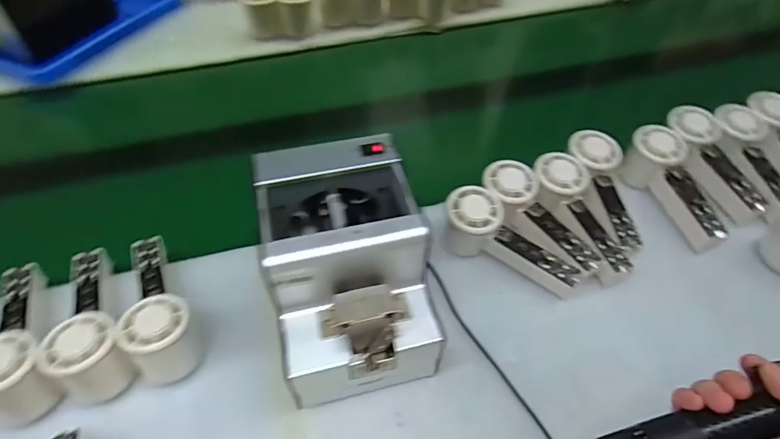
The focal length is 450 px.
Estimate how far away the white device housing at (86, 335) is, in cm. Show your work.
Edge pixels: (75, 255), (108, 400)
Actual span ≈ 13.5 cm
Apparent span = sqrt((108 - 75)^2 + (400 - 255)^2) = 149 px
Depth = focal length * actual span / apparent span = 450 * 13.5 / 149 = 40.8 cm
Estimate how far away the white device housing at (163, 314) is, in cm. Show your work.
Edge pixels: (131, 245), (188, 375)
Actual span ≈ 13.1 cm
Apparent span = sqrt((188 - 131)^2 + (375 - 245)^2) = 142 px
Depth = focal length * actual span / apparent span = 450 * 13.1 / 142 = 41.5 cm
